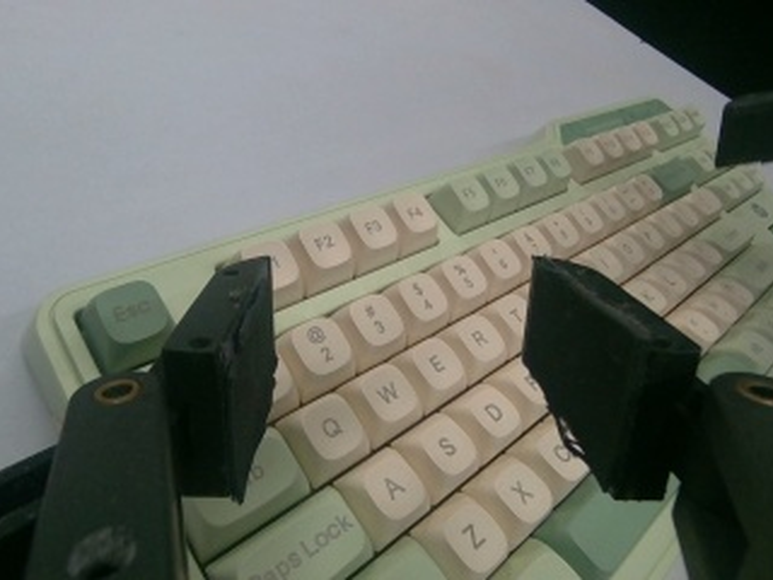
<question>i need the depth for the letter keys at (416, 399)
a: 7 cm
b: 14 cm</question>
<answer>b</answer>
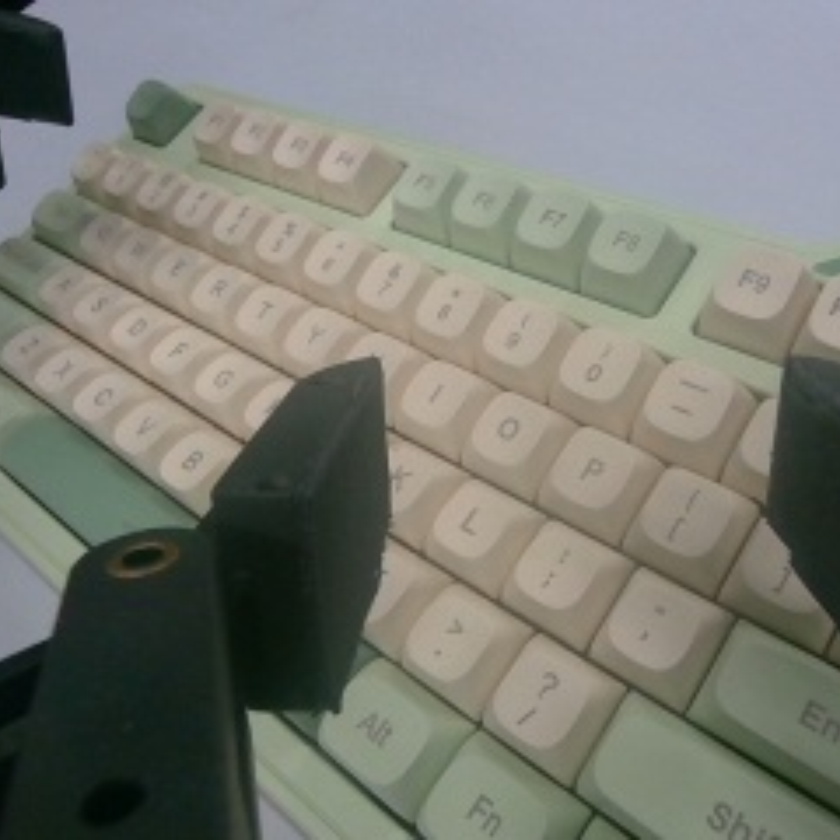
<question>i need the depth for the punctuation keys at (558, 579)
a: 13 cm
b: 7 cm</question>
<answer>a</answer>
